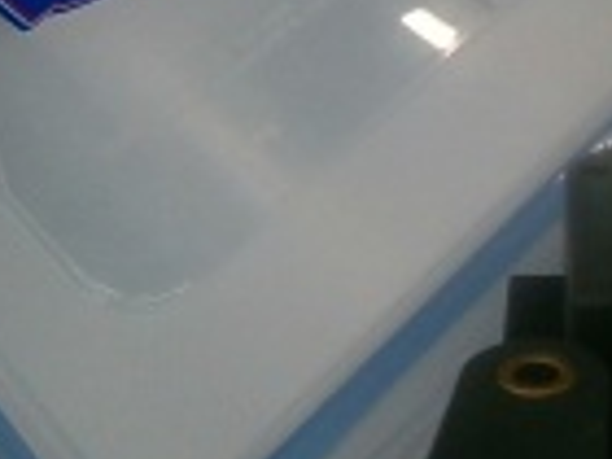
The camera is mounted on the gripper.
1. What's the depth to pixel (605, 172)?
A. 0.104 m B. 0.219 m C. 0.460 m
A. 0.104 m
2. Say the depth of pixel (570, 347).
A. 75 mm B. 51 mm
A. 75 mm
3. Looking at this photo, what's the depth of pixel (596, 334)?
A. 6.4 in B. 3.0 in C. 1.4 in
B. 3.0 in
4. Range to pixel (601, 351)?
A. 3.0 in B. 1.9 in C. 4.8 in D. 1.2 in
A. 3.0 in
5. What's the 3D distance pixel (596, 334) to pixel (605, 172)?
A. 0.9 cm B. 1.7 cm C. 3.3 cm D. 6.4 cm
C. 3.3 cm
